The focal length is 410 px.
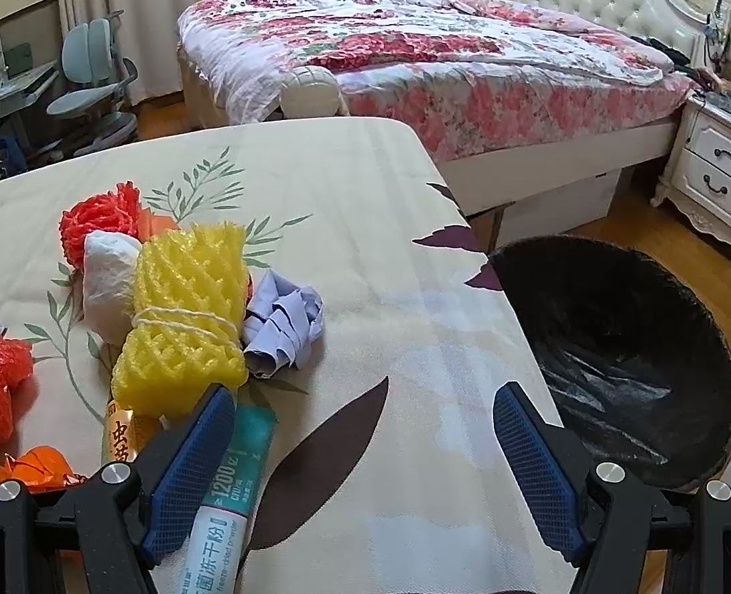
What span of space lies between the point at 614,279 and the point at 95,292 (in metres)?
0.439

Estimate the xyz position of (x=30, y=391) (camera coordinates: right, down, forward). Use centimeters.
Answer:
(-17.7, 5.2, 16.2)

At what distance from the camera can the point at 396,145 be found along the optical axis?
0.363 m

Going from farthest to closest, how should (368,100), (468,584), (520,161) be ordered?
(520,161), (368,100), (468,584)

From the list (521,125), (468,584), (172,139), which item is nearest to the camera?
(468,584)

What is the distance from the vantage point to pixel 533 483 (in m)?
0.080

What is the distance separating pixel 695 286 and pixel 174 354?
5.316 feet

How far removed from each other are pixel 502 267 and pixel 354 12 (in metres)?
1.193

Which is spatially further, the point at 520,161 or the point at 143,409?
the point at 520,161

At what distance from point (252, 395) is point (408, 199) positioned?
18.4 cm

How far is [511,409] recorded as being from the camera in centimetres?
9.8

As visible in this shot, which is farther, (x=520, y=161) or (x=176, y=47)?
(x=176, y=47)

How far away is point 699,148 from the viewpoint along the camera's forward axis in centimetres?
119.3

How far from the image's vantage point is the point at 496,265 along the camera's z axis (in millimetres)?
350

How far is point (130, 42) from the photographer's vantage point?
1.996 metres

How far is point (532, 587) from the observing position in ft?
0.390

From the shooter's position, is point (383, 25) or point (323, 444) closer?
point (323, 444)

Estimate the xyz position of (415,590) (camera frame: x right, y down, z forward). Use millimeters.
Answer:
(17, 104, 119)

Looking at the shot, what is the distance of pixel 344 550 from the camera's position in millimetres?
129

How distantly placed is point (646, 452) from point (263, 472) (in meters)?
0.307

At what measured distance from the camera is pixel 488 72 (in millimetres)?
730

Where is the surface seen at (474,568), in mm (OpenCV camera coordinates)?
(40, 100, 125)

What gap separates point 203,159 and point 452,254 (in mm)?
240
